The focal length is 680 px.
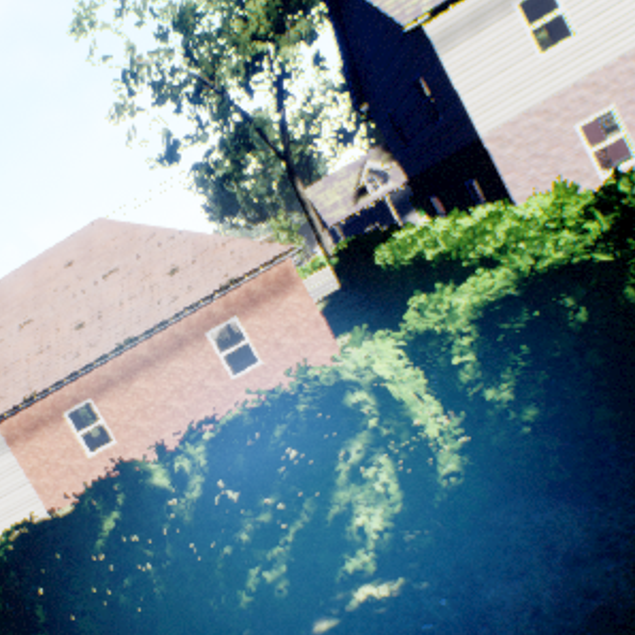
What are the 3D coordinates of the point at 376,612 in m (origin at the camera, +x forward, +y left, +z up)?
(6.44, -0.53, -2.79)

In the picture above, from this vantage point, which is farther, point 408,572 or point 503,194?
point 503,194

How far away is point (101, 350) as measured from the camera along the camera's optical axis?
1929 cm

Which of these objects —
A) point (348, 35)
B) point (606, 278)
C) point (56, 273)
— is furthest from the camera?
point (348, 35)

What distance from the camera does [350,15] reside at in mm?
24866

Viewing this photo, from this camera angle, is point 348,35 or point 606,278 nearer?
point 606,278

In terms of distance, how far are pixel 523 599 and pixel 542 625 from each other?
403mm

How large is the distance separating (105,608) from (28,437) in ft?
47.7

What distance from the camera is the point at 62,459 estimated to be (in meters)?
19.5

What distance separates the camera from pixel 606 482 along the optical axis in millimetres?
7116

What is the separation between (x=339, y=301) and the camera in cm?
3436

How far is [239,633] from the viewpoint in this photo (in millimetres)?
6681

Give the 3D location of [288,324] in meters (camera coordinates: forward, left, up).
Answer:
(19.66, 0.91, -0.26)

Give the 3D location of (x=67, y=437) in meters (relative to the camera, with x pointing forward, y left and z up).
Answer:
(19.48, 7.59, -3.66)

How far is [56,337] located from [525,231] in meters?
15.1

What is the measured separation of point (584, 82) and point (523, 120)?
169 centimetres

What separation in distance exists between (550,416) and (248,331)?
13.2 metres

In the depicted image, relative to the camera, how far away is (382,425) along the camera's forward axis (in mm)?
6822

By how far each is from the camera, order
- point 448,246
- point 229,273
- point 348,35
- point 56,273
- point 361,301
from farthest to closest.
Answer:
point 361,301 > point 348,35 > point 56,273 > point 229,273 > point 448,246

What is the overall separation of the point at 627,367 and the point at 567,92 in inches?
571

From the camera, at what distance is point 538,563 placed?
6.29 m

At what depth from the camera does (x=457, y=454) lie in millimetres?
7516

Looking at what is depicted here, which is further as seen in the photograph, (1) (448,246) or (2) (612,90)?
(2) (612,90)
